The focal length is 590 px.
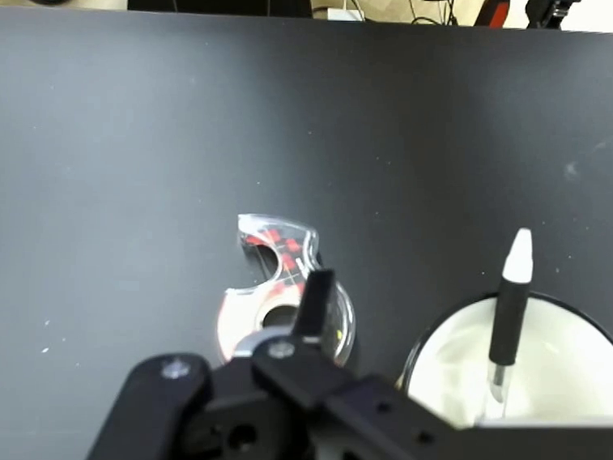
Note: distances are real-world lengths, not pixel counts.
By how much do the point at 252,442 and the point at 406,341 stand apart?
0.634ft

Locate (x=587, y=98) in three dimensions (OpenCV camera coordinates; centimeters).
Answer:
(19.2, -9.0, 38.4)

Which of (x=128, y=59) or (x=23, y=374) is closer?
(x=23, y=374)

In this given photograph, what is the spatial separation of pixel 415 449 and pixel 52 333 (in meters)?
0.25

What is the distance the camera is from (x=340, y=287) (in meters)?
0.30

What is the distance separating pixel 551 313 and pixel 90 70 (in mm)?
289

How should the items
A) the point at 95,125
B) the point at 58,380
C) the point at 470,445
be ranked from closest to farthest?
the point at 470,445
the point at 58,380
the point at 95,125

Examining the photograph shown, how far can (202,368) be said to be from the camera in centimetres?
11.3

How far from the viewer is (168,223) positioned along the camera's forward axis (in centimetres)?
32.3

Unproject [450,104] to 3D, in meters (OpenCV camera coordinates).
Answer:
(0.093, -0.081, 0.372)

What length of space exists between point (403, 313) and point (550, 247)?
100mm

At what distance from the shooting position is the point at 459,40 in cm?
39.7

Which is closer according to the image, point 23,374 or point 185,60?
point 23,374

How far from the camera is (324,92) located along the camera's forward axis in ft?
1.21

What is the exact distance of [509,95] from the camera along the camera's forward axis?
380mm

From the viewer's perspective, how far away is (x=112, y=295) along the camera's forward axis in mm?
304

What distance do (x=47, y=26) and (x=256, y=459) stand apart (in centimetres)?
33.6

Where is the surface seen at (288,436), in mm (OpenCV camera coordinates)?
(-3, 40, 119)

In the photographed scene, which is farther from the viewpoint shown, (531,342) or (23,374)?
(23,374)

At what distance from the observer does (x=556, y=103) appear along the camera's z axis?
380mm

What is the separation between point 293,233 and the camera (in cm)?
30.6

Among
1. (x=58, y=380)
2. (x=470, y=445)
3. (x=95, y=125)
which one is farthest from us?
(x=95, y=125)

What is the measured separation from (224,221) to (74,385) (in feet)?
0.34
